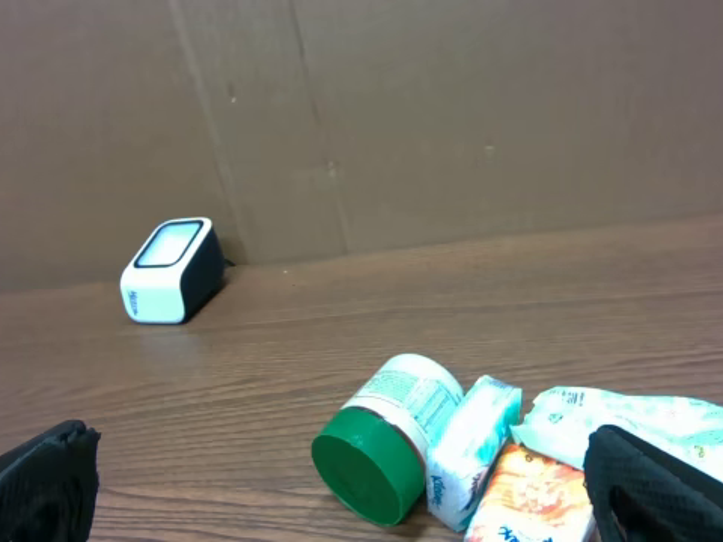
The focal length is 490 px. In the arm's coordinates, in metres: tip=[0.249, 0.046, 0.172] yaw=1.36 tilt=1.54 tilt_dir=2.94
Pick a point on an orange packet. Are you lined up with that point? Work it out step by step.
Orange packet: at (535, 503)
Where the gripper would land if lowered vertically: below the picture
Error right in the picture ≈ 0.062 m
Error up in the picture ≈ 0.101 m
Picture right, in the arm's axes = (cos(yaw), sin(yaw)) = (cos(1.36), sin(1.36)) = (0.209, 0.978)
Picture up, in the arm's axes = (-sin(yaw), cos(yaw)) = (-0.978, 0.209)
Move = error right × picture right + error up × picture up = 0.062 × (0.209, 0.978) + 0.101 × (-0.978, 0.209) = (-0.086, 0.082) m
Goal = tip + move = (0.249, 0.046) + (-0.086, 0.082) = (0.163, 0.128) m
Length of the move = √((-0.086)² + 0.082²) = 0.119 m
Lined up (within 0.02 m)? 0.119 ≥ 0.02, so no
